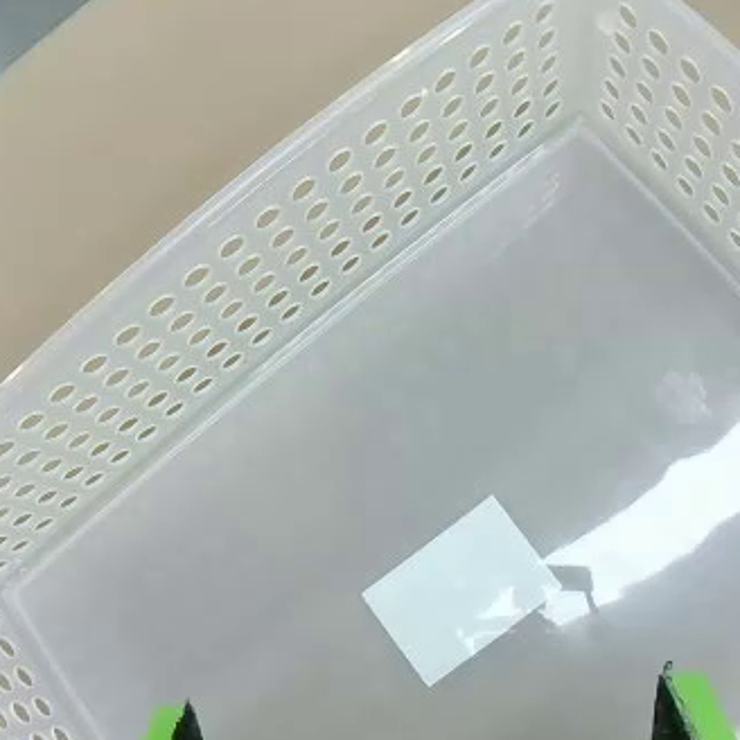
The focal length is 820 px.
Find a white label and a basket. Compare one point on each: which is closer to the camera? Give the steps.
White label: pixel (459, 592), depth ≈ 24.2 cm
Basket: pixel (247, 219), depth ≈ 20.0 cm
Depths: 20.0 < 24.2
Closer to the camera: basket
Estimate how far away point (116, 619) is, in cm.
25.8
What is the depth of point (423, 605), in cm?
24.3
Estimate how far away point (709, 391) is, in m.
0.238
